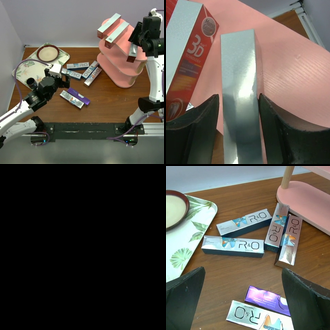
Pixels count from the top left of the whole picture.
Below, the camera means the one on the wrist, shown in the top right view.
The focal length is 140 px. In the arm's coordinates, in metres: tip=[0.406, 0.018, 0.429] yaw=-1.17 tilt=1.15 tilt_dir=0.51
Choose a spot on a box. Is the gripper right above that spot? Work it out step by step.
Box: pixel (238, 84)
Spot straight below the gripper: (238, 96)
Offset right in the image ~ 0.002 m
Offset up in the image ~ 0.012 m
Image right, in the arm's axes = (cos(yaw), sin(yaw)) = (cos(-1.17), sin(-1.17)) = (0.390, -0.921)
Image up, in the arm's axes = (-sin(yaw), cos(yaw)) = (0.921, 0.390)
Move = offset right * image right + offset up * image up = 0.002 * (0.390, -0.921) + 0.012 * (0.921, 0.390) = (0.012, 0.003) m
Goal = tip + move = (0.406, 0.018) + (0.012, 0.003) = (0.418, 0.021) m
Length of the move = sqrt(0.012**2 + 0.003**2) = 0.012 m
Lined up (within 0.02 m)? 0.012 < 0.02, so yes
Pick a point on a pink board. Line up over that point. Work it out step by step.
Pink board: pixel (291, 63)
Spot straight below the gripper: (238, 96)
Offset right in the image ~ 0.063 m
Offset up in the image ~ 0.051 m
Image right, in the arm's axes = (cos(yaw), sin(yaw)) = (cos(-1.17), sin(-1.17)) = (0.390, -0.921)
Image up, in the arm's axes = (-sin(yaw), cos(yaw)) = (0.921, 0.390)
Move = offset right * image right + offset up * image up = 0.063 * (0.390, -0.921) + 0.051 * (0.921, 0.390) = (0.072, -0.038) m
Goal = tip + move = (0.406, 0.018) + (0.072, -0.038) = (0.478, -0.020) m
Length of the move = sqrt(0.072**2 + (-0.038)**2) = 0.081 m
Lined up before moving (within 0.02 m)? 0.081 >= 0.02, so no
